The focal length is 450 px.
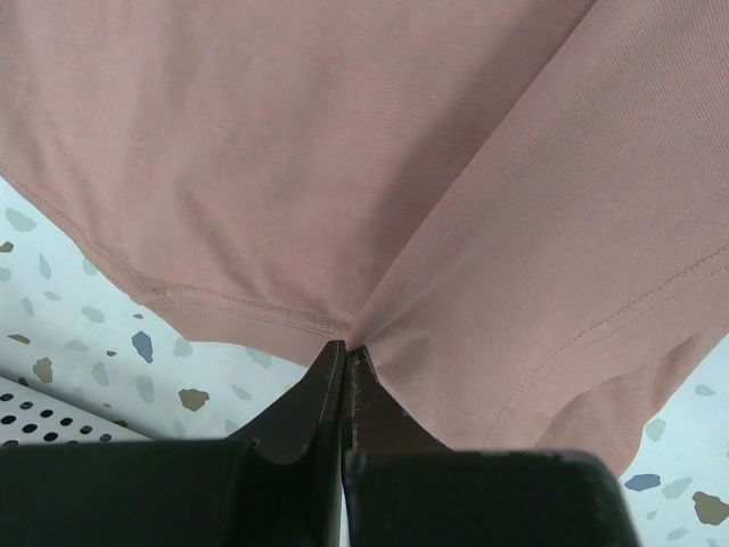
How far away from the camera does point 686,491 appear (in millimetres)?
213

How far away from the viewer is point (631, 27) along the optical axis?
0.122m

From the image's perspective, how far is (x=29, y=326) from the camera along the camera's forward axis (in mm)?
230

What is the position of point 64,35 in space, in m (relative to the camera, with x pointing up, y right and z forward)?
(0.085, -0.109, 0.155)

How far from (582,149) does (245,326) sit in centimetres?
14.9

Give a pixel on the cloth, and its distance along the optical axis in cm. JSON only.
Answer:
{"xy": [376, 171], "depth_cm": 16.1}

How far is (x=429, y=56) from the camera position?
0.461 ft

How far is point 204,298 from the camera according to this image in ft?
0.643

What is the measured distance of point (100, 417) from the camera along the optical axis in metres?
0.257

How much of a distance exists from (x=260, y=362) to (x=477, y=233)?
0.124 m

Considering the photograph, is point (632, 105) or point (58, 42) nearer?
point (632, 105)

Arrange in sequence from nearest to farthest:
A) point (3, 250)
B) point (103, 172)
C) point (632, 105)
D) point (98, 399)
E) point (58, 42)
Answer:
point (632, 105) → point (58, 42) → point (103, 172) → point (3, 250) → point (98, 399)

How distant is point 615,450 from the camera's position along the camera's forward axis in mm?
196

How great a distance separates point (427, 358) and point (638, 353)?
0.267 ft

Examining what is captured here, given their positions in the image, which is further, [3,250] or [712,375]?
[3,250]

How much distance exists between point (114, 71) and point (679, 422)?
270 mm

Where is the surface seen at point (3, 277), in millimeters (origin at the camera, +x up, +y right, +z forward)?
(0, -181, 216)

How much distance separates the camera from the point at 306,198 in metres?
0.170
